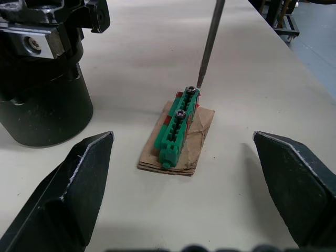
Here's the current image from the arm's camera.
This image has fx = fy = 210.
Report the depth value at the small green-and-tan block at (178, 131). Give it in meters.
It's roughly 0.097 meters from the lens.
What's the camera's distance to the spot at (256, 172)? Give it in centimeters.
Maybe 9.9 centimeters.
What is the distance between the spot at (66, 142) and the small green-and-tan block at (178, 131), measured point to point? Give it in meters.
Approximately 0.063 meters.
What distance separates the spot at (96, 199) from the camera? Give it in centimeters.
8.0 centimeters, roughly.
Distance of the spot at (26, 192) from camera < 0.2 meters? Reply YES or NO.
YES.
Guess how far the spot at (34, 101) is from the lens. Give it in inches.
It's about 3.6 inches away.
